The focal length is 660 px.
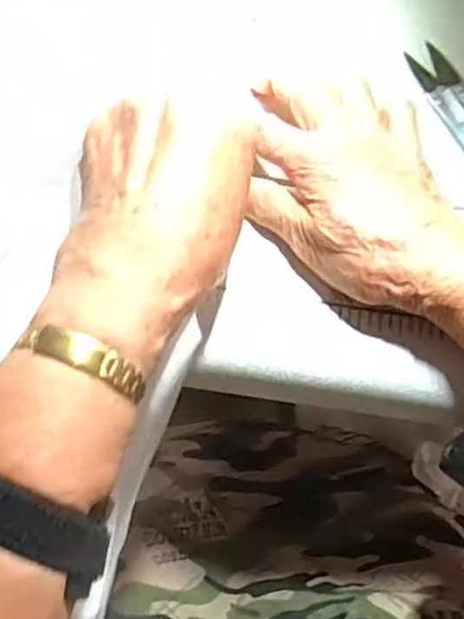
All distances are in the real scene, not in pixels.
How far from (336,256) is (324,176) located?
38 millimetres

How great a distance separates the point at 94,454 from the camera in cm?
23.5

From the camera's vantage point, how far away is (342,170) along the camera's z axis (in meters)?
0.315

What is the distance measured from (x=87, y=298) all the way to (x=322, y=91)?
17.2 cm

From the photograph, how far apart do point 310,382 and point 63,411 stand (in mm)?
135

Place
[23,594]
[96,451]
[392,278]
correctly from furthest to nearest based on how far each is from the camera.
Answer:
[392,278] → [96,451] → [23,594]

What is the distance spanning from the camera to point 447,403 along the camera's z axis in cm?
32.1

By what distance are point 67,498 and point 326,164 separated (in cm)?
19.0

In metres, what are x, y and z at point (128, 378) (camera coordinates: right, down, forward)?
(-0.039, 0.026, 0.249)

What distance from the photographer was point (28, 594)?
0.208 meters

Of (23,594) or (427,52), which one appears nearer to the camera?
(23,594)

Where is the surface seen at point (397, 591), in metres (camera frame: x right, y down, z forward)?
(0.118, 0.201, 0.447)

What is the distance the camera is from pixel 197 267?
27.3cm

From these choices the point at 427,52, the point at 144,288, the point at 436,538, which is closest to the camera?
the point at 144,288

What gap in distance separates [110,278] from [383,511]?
35.9 centimetres

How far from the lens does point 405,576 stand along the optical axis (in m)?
0.468

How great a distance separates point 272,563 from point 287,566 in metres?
0.013

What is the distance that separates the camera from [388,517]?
516mm

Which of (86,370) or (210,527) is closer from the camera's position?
(86,370)

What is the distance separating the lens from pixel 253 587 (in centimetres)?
49.8

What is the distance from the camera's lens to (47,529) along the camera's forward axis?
0.216 meters

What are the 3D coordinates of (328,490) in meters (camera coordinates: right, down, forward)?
(0.083, 0.155, 0.549)

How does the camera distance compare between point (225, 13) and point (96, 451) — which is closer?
point (96, 451)
